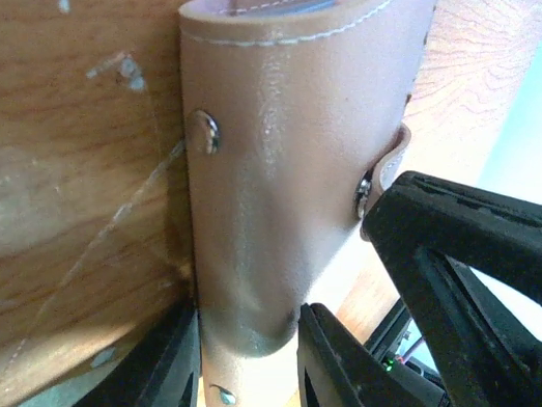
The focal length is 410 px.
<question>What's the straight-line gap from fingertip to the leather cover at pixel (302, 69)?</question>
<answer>2.5 inches from the fingertips.</answer>
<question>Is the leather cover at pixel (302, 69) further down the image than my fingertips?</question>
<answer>No.</answer>
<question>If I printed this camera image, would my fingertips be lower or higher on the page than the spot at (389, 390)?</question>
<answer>The fingertips are higher in the camera image.</answer>
